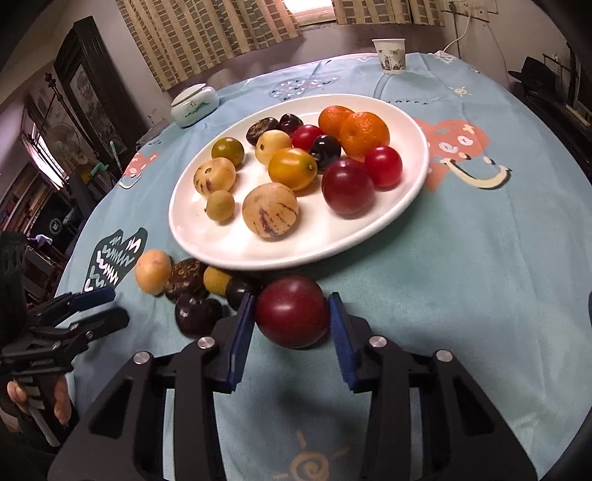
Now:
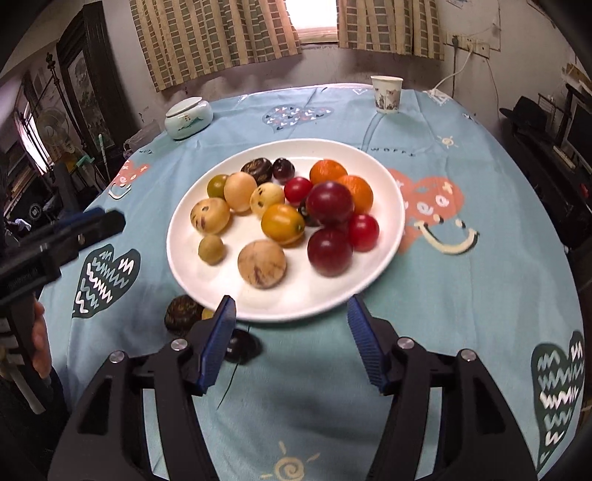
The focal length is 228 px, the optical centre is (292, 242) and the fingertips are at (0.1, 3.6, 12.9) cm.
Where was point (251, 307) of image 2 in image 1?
[259, 257]
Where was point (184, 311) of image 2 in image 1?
[185, 275]
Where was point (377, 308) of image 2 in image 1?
[412, 246]
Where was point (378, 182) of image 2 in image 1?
[394, 122]
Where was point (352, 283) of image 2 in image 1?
[377, 217]
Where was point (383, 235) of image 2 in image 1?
[408, 170]
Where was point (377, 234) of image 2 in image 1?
[400, 166]
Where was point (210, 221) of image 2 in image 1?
[215, 180]
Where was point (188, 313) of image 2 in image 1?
[188, 277]
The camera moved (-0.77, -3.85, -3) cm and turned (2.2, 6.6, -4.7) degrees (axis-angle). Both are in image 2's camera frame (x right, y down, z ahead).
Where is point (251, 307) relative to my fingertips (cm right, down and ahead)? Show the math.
In image 1: (259, 257)
Lens distortion: small
Without the rotation = (259, 257) rotated by (-2.2, -6.6, 4.7) degrees = (230, 262)
Shift in y = 262 - 307 = -45 px
Pixels from centre = 262 - 242 = 20 px
Depth = (focal length · move down - pixels from centre · move ahead) / shift = (228 · (-3.85) - 20 · (-3)) / (-45) = (-877.8 - (-60)) / (-45) = -817.8 / (-45) = 18.2 cm
Right of the camera ≈ -3.5 cm
Down from the camera ≈ 5.4 cm
From the fingertips = (right, down, depth) - fingertips = (-3.5, 5.4, 18.2) - (0.1, 3.6, 12.9) = (-3.6, 1.8, 5.3) cm
If I closed now, would that point be between the fingertips? no
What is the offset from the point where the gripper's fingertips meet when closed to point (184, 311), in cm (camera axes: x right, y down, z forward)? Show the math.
In image 1: (185, 275)
Lens distortion: too large to triangulate
Depth by eye ≈ 18.2 cm
Right of the camera ≈ -9.8 cm
Down from the camera ≈ 6.3 cm
From the fingertips = (right, down, depth) - fingertips = (-9.8, 6.3, 18.2) - (0.1, 3.6, 12.9) = (-9.9, 2.7, 5.3) cm
If I closed now, would that point be between the fingertips? no
